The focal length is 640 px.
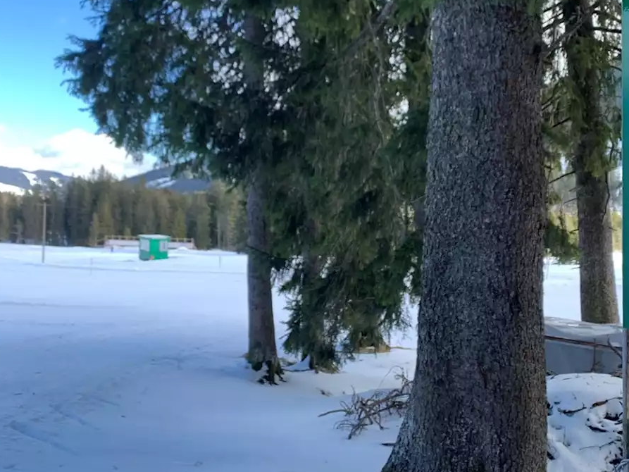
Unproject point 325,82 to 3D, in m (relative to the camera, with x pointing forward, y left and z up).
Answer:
(7.41, -0.13, 1.80)

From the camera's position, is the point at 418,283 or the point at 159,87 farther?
the point at 159,87

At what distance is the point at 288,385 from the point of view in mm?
10031

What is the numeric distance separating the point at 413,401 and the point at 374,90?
4.61 m

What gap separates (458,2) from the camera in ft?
10.8

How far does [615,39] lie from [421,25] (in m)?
2.08

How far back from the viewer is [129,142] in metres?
10.2

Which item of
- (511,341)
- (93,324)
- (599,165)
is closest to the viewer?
(511,341)

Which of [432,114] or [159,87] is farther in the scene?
[159,87]

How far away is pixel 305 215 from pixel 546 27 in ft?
16.4

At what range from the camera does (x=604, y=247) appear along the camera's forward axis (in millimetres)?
7883

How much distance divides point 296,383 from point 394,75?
518 cm

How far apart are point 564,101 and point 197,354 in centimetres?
807

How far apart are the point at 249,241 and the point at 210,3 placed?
12.3 ft

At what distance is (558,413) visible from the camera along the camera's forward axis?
5.27 meters

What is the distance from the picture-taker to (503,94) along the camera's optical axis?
316 cm

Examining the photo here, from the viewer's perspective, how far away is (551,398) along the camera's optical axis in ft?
17.9

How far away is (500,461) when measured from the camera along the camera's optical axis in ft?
10.2

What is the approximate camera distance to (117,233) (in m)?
79.9

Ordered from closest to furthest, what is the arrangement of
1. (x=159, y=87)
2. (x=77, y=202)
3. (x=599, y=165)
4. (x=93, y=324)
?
(x=599, y=165)
(x=159, y=87)
(x=93, y=324)
(x=77, y=202)

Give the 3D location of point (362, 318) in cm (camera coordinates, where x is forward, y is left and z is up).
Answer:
(788, -59, -102)

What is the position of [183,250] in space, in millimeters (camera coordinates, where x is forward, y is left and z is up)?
(58222, 11973, -1306)
